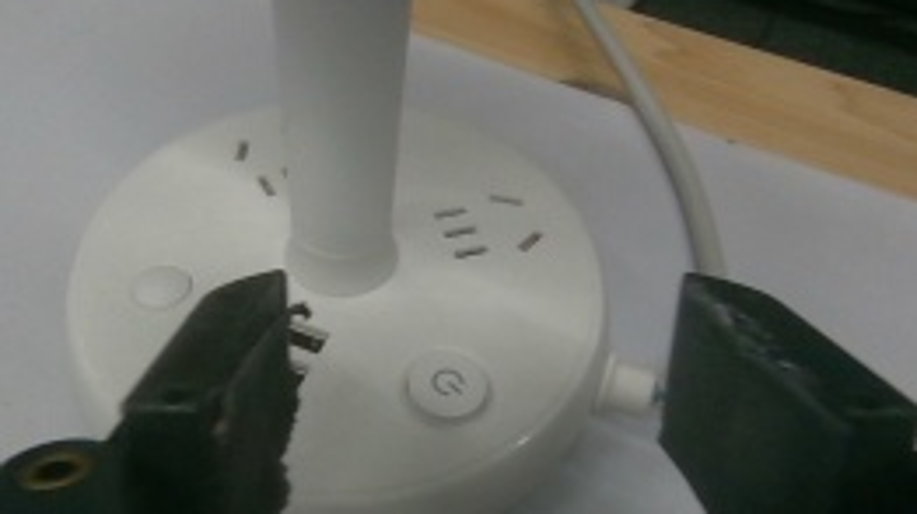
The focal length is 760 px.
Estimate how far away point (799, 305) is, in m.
0.207
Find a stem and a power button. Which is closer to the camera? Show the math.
Stem: at (341, 43), depth ≈ 11.8 cm
Power button: at (446, 382), depth ≈ 14.7 cm
Depths: 11.8 < 14.7
Answer: stem
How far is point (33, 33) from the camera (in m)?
0.264
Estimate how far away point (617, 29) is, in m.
0.333
